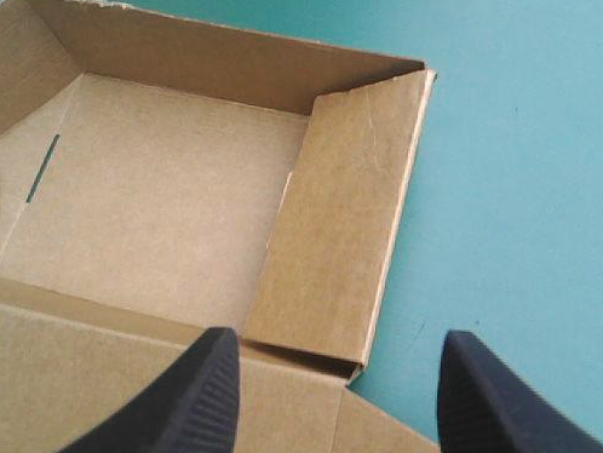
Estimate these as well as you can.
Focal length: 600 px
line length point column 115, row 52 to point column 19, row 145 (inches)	4
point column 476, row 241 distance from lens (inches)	17
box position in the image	column 165, row 194
